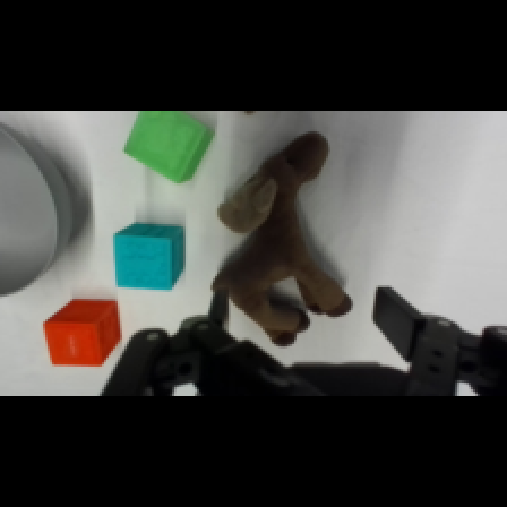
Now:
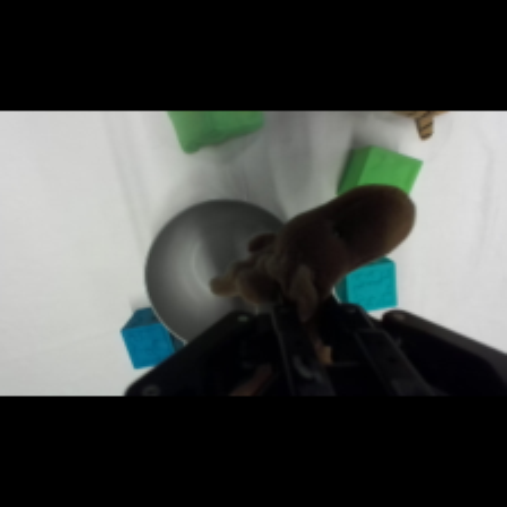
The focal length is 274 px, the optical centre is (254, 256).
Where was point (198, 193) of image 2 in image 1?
out of view
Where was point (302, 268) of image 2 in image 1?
moved
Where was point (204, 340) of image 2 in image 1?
on the gripper
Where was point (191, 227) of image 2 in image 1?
out of view
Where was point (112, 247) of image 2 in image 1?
out of view
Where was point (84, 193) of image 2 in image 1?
out of view
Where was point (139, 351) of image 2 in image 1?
out of view
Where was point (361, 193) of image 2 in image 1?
moved
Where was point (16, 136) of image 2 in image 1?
out of view
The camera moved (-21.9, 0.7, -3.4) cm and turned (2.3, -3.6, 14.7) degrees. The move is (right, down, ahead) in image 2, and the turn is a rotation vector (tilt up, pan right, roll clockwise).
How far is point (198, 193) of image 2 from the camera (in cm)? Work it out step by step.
Match in image 1: out of view, so can't triangulate
Depth ≈ 32.9 cm
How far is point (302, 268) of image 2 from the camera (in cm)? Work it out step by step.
Match in image 1: it moved, so can't triangulate
Depth ≈ 12.8 cm
